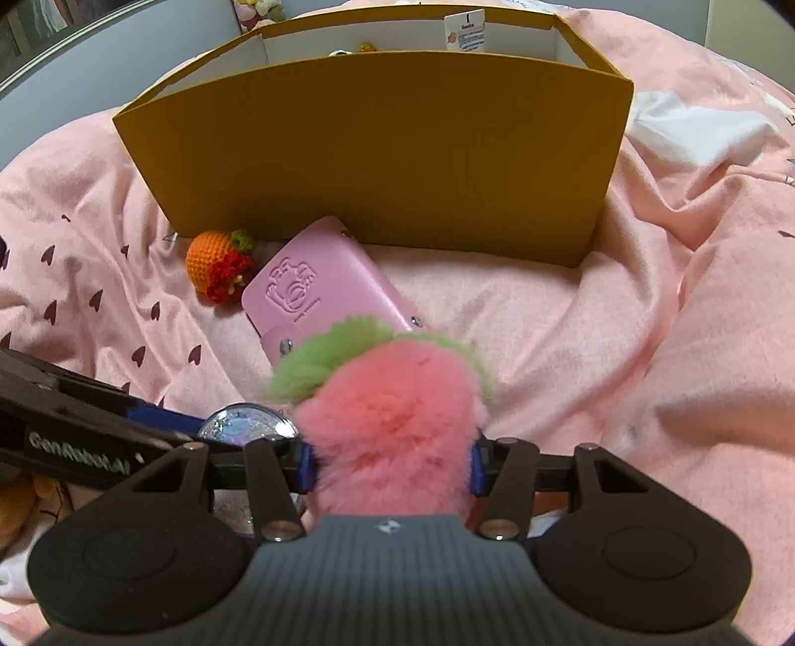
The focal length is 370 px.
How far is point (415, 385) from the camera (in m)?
0.110
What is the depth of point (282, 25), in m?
0.267
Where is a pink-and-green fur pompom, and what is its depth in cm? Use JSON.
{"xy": [393, 423], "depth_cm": 10.7}
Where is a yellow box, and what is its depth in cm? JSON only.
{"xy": [373, 159], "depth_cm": 17.2}
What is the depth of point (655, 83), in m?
0.191
